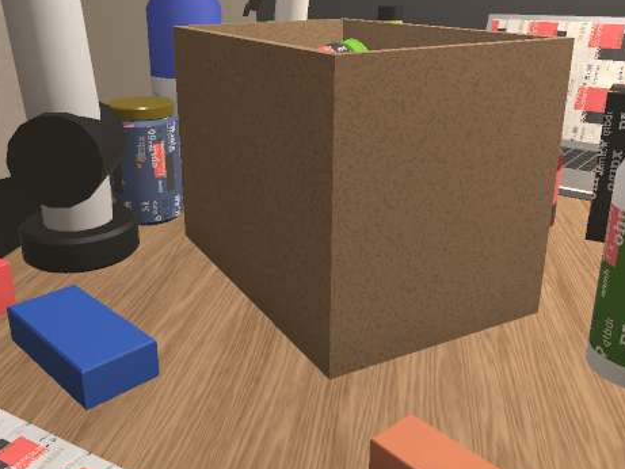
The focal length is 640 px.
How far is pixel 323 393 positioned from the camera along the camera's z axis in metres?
0.43

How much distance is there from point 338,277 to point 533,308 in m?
0.20

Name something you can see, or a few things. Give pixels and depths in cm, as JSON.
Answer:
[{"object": "jar", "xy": [148, 160], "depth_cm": 68.2}, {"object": "block", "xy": [83, 344], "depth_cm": 42.9}]

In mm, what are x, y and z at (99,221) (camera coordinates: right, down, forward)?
(-208, -13, 617)

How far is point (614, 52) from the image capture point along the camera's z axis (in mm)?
970

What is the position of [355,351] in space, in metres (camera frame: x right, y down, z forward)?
(0.030, 0.081, 0.454)

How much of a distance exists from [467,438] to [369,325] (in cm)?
9.6

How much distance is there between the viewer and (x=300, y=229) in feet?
1.47

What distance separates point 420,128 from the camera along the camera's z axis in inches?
16.42

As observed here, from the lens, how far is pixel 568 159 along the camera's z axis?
93.4 centimetres

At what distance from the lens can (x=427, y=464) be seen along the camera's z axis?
0.33m

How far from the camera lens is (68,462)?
369 mm

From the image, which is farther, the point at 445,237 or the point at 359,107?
the point at 445,237

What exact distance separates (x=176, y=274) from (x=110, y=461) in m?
0.25

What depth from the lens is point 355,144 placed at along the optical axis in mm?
396

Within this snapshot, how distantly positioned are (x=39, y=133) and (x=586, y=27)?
827mm
